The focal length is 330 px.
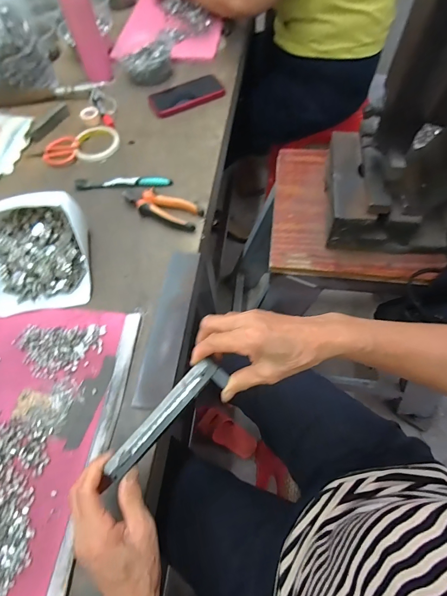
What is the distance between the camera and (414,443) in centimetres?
49.7

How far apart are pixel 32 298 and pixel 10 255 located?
7.5 centimetres

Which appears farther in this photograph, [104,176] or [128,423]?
[104,176]

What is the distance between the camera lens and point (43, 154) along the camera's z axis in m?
0.676

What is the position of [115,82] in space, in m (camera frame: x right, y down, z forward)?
(-0.253, -0.502, 0.768)

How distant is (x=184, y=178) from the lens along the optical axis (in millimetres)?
632

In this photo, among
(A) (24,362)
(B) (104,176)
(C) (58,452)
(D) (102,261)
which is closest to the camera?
(C) (58,452)

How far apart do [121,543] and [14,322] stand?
0.351 metres

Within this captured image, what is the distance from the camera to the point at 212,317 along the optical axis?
343 millimetres

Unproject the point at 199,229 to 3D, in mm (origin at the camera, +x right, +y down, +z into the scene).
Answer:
(-42, -117, 567)

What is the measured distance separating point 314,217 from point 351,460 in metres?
0.408

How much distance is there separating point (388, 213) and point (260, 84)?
35.57 inches

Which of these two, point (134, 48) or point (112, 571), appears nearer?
point (112, 571)

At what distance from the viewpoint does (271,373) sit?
0.319m

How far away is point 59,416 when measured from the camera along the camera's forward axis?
0.427m

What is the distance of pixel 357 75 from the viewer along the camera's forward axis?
2.954 ft

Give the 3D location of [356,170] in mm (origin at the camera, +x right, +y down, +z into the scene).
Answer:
(223, -213, 552)

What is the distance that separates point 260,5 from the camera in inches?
30.78

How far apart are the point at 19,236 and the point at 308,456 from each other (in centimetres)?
57.4

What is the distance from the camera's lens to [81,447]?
0.407m

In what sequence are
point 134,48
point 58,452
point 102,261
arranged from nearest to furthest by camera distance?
point 58,452 → point 102,261 → point 134,48

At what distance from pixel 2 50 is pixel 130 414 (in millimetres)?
782

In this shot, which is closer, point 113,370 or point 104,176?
point 113,370
